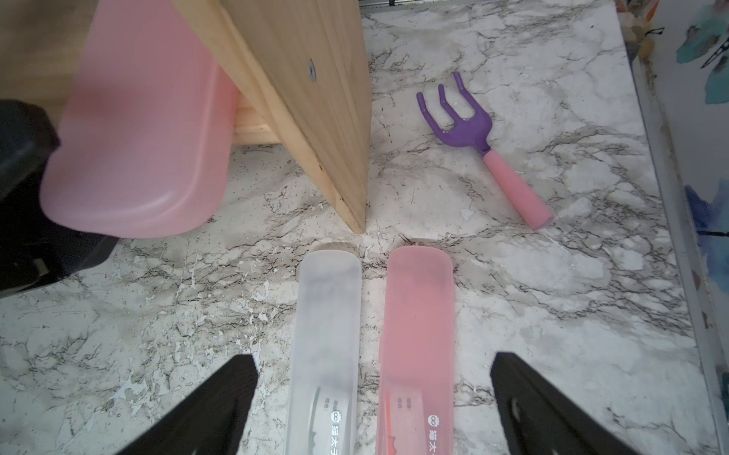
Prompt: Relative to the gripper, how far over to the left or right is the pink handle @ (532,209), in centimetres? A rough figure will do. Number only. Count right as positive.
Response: +18

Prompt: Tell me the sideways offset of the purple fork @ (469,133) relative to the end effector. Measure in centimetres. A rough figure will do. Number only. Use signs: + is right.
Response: +13

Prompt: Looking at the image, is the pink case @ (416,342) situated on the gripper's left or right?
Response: right

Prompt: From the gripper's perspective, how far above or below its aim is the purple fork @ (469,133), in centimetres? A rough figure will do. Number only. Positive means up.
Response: +4

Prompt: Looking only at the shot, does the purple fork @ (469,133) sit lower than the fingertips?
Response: no

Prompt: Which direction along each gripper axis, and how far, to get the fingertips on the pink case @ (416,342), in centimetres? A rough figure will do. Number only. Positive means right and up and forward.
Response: +5, -13, +13

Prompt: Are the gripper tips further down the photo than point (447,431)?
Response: no

